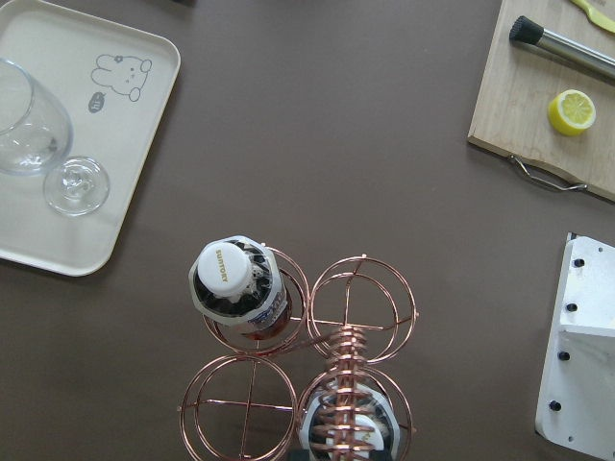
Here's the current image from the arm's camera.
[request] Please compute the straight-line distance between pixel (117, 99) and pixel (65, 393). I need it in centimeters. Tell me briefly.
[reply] Approximately 33.6 cm.
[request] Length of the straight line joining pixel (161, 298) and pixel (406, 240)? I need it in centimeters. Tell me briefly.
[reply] They're about 29.8 cm apart.
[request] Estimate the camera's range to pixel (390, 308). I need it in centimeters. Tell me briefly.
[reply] About 53.3 cm.
